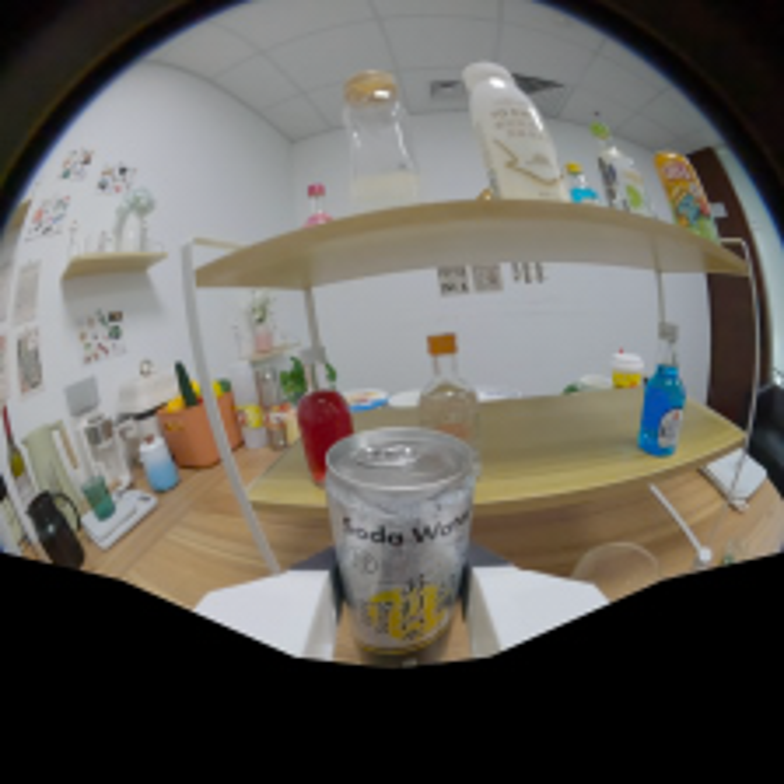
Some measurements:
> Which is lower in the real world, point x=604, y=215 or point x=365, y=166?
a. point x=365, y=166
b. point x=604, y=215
b
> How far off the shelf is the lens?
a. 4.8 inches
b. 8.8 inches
a
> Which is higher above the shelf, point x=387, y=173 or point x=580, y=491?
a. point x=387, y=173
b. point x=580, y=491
a
